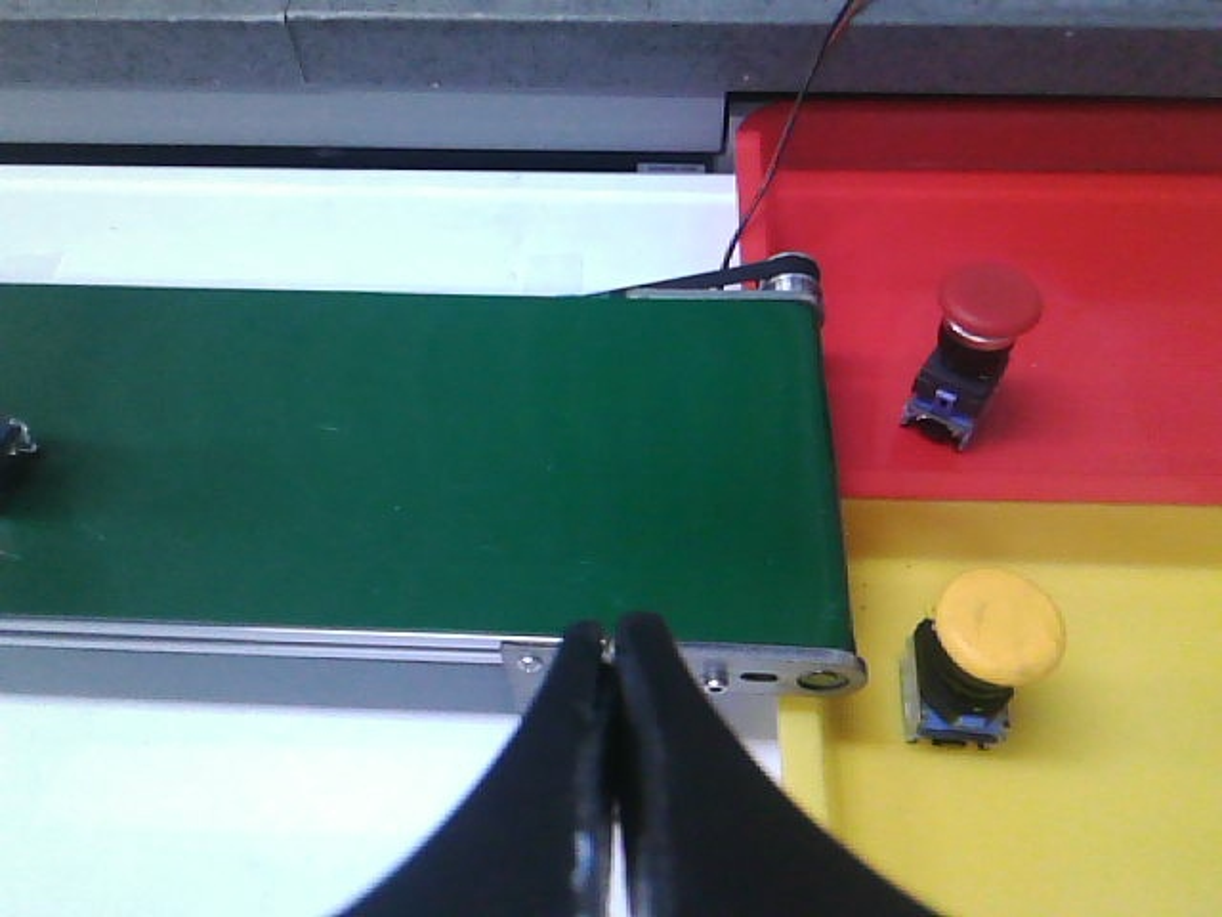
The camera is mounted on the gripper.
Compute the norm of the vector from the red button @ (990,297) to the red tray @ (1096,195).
Around 20.2 centimetres
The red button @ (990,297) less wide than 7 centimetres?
Yep
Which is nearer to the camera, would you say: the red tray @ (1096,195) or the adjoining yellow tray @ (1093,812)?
The adjoining yellow tray
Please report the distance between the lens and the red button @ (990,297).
Around 36.2 centimetres
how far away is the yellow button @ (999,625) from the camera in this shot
Around 28.6 centimetres
